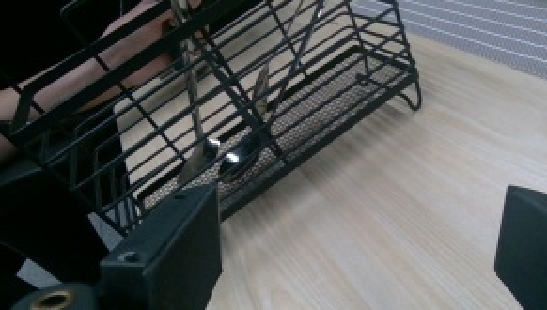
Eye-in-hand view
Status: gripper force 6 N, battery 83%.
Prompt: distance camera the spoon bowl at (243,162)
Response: 27 cm

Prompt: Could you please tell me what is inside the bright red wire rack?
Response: The wire rack is actually black rather than red, and it has metal utensils in it.

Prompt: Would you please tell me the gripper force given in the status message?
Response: The gripper force is given as 6 N.

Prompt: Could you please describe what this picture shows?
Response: A person's arm is beside a tilted black wire rack holding some metal utensils, above a light wood-grain surface, with dark gripper jaws at the edges of the view.

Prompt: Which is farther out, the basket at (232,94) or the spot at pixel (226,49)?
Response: The spot at pixel (226,49)

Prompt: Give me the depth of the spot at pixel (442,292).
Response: 18 cm

